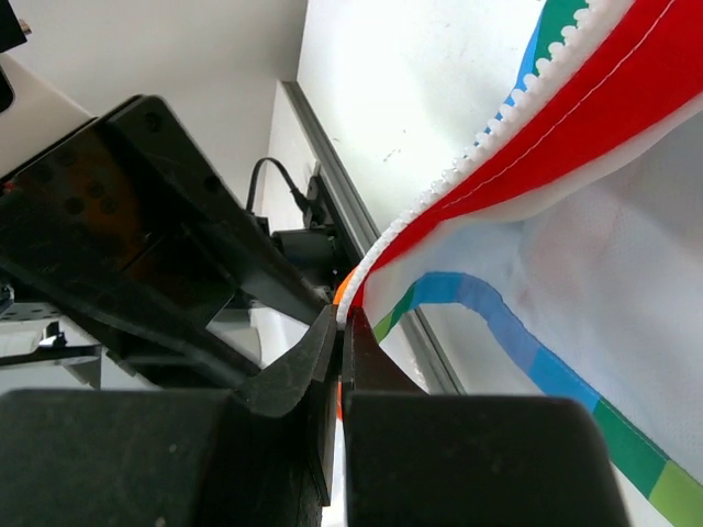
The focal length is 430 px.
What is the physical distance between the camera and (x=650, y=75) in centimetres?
13.6

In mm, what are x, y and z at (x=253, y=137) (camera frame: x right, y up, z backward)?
(-163, 185, -650)

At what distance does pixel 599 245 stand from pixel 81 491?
0.196 m

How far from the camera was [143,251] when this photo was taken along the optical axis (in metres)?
0.178

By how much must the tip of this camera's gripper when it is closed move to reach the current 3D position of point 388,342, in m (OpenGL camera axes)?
(0.029, -0.050, -0.215)

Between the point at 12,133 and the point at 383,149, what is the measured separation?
0.252m

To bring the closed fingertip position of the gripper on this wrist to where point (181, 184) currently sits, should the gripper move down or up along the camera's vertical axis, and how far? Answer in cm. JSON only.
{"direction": "up", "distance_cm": 4.9}

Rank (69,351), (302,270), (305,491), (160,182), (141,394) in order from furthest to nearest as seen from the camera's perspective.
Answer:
1. (69,351)
2. (302,270)
3. (160,182)
4. (305,491)
5. (141,394)

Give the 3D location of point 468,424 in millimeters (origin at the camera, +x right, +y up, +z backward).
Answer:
(8, -12, -32)

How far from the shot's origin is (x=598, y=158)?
160mm

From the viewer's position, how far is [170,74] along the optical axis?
541 millimetres

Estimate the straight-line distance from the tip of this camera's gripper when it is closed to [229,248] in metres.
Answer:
0.062

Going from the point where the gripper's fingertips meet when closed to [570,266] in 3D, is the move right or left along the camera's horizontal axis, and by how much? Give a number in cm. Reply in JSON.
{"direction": "right", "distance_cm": 10.2}

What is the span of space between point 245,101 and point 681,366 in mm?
587

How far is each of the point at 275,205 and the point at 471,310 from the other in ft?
1.567

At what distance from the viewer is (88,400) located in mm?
33

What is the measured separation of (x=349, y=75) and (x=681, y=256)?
0.327 meters

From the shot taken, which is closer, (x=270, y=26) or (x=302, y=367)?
(x=302, y=367)

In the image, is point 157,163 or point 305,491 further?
point 157,163

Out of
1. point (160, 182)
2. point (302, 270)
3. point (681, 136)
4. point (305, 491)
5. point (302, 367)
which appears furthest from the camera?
point (302, 270)

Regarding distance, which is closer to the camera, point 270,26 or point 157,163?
point 157,163

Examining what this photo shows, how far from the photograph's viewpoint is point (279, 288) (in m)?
0.176

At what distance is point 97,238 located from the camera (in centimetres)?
16.4

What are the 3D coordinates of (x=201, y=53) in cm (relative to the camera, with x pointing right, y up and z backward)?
(-20.0, 25.9, -53.5)

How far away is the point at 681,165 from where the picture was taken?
0.493ft

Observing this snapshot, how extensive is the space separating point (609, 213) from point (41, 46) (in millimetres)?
589

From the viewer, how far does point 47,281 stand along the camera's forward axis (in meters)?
0.141
